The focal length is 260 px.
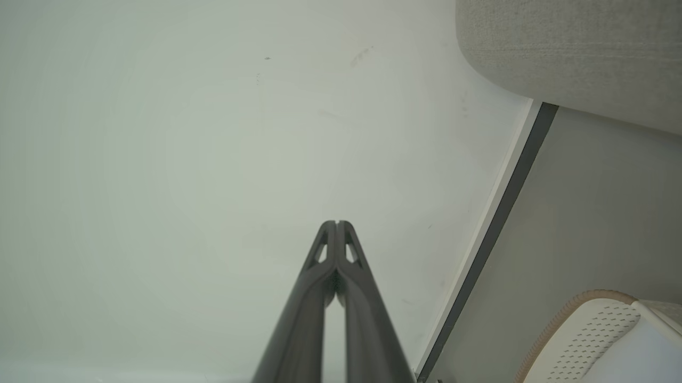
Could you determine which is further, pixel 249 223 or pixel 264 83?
pixel 249 223

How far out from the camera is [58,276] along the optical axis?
25.82 inches

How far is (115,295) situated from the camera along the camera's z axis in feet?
2.318

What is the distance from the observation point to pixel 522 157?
56.6 cm

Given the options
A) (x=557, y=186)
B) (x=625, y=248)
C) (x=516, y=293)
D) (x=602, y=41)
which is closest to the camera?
(x=602, y=41)

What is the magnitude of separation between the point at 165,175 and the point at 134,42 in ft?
0.823

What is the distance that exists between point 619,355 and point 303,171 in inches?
24.53

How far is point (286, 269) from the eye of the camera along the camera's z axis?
696 mm

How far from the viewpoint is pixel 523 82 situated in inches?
10.41

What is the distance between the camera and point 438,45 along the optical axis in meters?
0.461

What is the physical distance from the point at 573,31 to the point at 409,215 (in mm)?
481

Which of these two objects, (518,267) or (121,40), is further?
(518,267)

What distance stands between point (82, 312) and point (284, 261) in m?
0.641

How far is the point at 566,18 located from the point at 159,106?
60.1 cm

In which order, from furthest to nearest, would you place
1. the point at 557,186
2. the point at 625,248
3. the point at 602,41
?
the point at 557,186
the point at 625,248
the point at 602,41

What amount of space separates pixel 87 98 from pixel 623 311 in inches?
36.35

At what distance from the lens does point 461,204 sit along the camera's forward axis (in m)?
0.624

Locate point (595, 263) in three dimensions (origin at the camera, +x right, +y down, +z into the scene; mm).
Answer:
(461, 92, 442)

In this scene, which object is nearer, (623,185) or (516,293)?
(623,185)

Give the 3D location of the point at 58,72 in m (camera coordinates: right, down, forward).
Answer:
(-0.515, -0.259, 0.438)

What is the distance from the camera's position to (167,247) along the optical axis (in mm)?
641

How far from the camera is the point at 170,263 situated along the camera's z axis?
0.666 meters

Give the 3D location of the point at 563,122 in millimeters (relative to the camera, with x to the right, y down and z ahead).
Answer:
(471, -190, 519)
